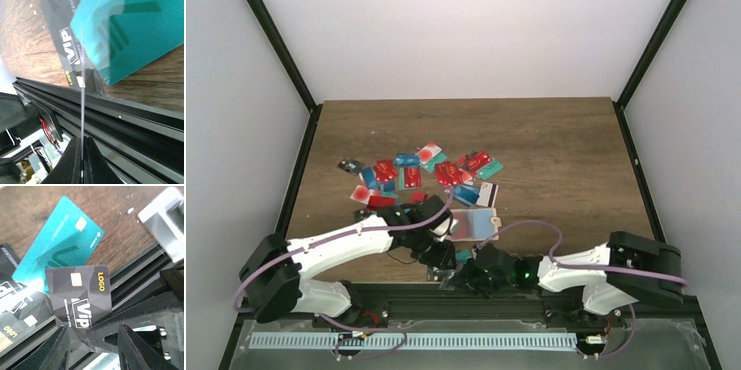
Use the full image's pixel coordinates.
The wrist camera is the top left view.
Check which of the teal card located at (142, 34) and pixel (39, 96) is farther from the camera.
Pixel (39, 96).
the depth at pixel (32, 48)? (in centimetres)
Approx. 19.7 cm.
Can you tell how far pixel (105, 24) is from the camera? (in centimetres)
Approx. 8.6 cm.
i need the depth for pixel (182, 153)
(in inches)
Approx. 4.2 in.
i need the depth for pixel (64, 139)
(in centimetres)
Approx. 27.6 cm.
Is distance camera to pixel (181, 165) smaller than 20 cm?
Yep.
